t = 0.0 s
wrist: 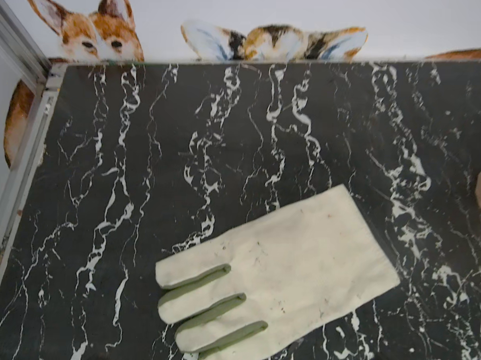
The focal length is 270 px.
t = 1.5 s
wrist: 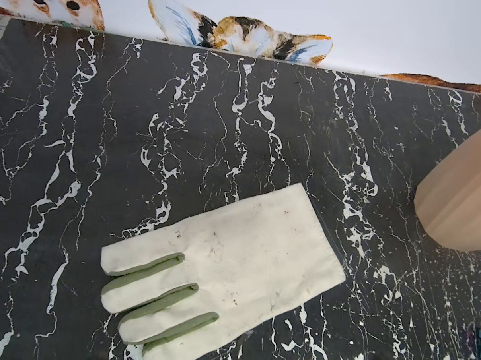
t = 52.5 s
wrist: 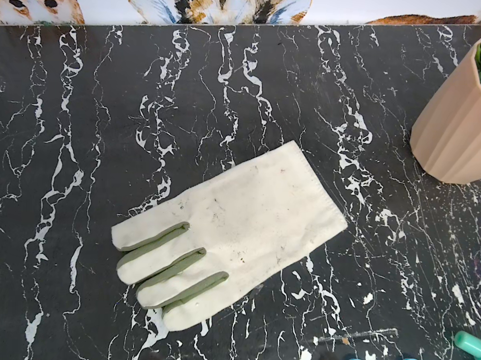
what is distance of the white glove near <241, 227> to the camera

Looks like 31.4 cm.

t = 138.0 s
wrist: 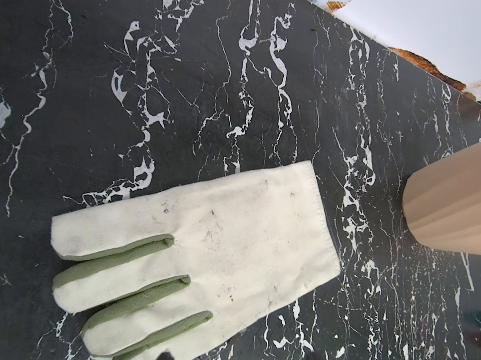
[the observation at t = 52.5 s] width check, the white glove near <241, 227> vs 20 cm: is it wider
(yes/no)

no

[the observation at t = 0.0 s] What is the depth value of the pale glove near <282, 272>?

Close to 30.3 cm.

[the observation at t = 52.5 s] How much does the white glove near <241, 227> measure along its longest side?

My estimate is 24.7 cm.

